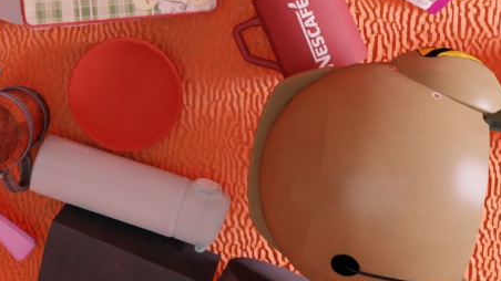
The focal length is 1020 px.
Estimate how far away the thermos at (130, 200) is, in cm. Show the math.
Edges: (36, 155), (224, 222)
Physical size parallel to the image plane ≈ 21.1 cm
Apparent size = √((224 - 36)² + (222 - 155)²) = 200 px
Depth = focal length · physical size / apparent size = 1020 · 21.1 / 200 = 107.6 cm
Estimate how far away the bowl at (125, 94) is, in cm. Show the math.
Edges: (67, 92), (184, 92)
Physical size parallel to the image plane ≈ 12.3 cm
Apparent size = 184 - 67 = 117 px
Depth = focal length · physical size / apparent size = 1020 · 12.3 / 117 = 107.2 cm
